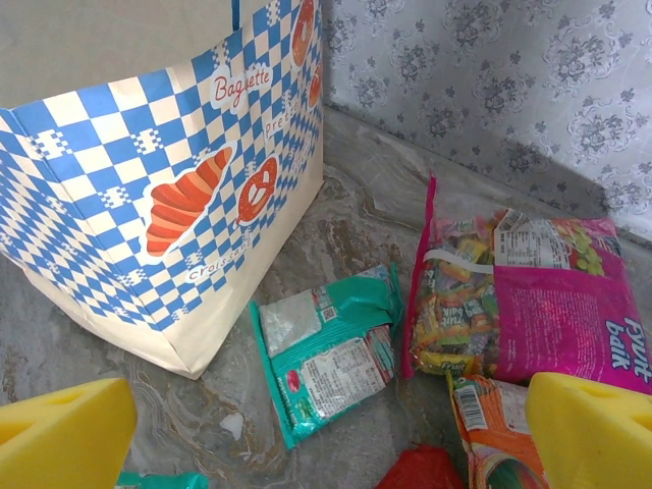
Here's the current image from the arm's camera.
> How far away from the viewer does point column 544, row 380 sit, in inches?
About 3.4 in.
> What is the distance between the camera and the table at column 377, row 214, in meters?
Somewhere near 0.482 m.
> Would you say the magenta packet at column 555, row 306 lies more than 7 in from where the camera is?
Yes
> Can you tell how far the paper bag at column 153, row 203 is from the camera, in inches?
I'd say 8.0 in.
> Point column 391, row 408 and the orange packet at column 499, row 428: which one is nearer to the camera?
The orange packet at column 499, row 428.
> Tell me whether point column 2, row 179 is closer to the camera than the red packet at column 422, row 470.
Yes
